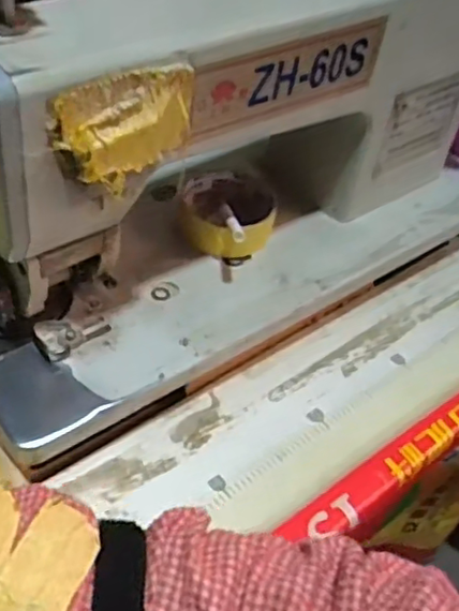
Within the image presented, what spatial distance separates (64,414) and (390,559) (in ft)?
0.752

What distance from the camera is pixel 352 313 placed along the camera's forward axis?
60.9cm

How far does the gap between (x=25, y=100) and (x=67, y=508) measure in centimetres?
19.5

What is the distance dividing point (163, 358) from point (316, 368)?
15.2 centimetres

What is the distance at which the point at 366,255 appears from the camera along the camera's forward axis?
1.933 ft

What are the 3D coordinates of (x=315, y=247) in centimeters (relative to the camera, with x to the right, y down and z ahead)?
(7.2, -4.9, 58.9)

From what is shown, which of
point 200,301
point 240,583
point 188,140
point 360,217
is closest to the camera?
point 240,583

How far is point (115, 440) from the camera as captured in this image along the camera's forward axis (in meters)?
0.484

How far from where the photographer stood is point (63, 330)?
1.542 ft

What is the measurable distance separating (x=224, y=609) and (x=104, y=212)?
0.250m

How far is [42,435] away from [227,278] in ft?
0.657

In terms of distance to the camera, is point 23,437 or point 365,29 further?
point 365,29

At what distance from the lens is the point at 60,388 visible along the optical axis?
449mm

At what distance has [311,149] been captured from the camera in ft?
1.989

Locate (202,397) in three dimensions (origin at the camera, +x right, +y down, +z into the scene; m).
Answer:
(-0.021, 0.071, 0.522)

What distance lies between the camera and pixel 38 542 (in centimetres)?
25.9

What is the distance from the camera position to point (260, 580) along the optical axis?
0.862ft

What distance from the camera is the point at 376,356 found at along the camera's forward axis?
1.910 feet

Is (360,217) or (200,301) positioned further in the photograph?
(360,217)

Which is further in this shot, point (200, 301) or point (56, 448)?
point (200, 301)

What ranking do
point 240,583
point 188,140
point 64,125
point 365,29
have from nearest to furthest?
point 240,583, point 64,125, point 188,140, point 365,29

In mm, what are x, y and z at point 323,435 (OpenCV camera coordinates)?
(70, 98, 518)

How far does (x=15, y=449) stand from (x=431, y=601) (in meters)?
0.268
